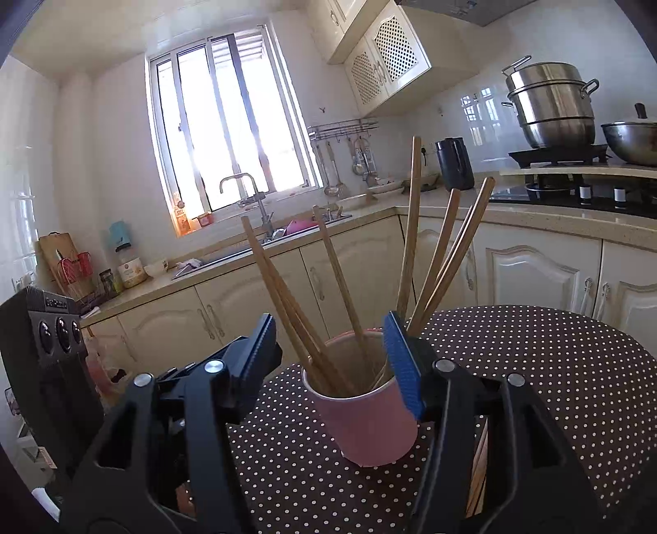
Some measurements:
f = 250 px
Operator: Who is nearer to the camera, the spot at pixel <122, 290> or the spot at pixel <232, 157>?
Robot: The spot at pixel <122, 290>
Operator: Tell me if the spot at pixel <234, 374> is nearer to the camera than 17cm. (yes/no)
Robot: Yes
Operator: For this image, determine the depth of the spot at pixel <245, 361>. [centimeters] Round it.
Robot: 8cm
Operator: how far is it the spot at pixel <122, 290> to the spot at pixel <245, 361>
[centimeters] Round it.
Robot: 153cm
Operator: Ranking the spot at pixel <177, 224> and the spot at pixel <324, 398> by distance from the camera, which comes out farther?
Robot: The spot at pixel <177, 224>
Operator: How far is the spot at pixel <215, 66> from me, looking through this camera? [centimeters] Round it.
Robot: 127cm
Operator: Tell me how far it is between the spot at pixel <177, 224> and the spot at pixel <324, 398>. [centimeters] Round it.
Robot: 149cm
